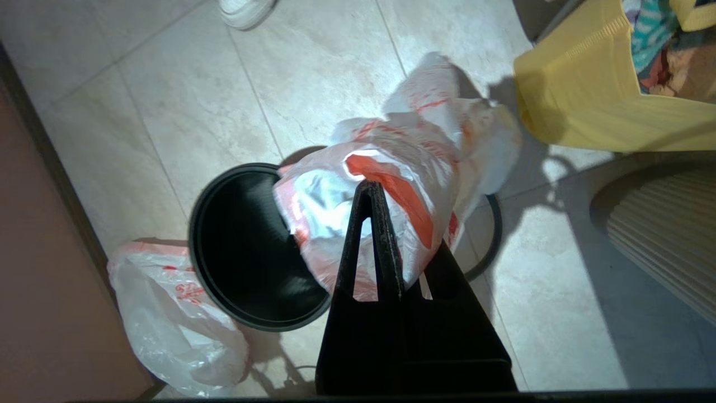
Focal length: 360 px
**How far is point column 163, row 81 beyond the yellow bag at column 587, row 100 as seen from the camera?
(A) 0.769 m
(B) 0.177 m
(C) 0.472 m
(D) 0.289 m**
(C) 0.472 m

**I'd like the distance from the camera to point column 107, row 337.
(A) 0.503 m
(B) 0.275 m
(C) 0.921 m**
(C) 0.921 m

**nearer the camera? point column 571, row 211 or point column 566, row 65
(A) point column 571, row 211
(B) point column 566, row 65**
(B) point column 566, row 65

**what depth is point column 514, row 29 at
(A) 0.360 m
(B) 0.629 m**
(B) 0.629 m

